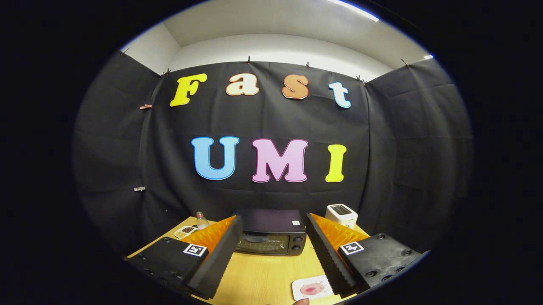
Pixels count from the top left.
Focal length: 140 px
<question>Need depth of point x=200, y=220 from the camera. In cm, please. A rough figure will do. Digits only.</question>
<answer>50</answer>
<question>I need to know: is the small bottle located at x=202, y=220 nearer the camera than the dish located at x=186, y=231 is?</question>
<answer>yes</answer>
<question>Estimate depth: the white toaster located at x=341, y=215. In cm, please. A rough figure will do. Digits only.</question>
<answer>61</answer>
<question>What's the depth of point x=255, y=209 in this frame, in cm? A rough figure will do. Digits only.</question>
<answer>69</answer>
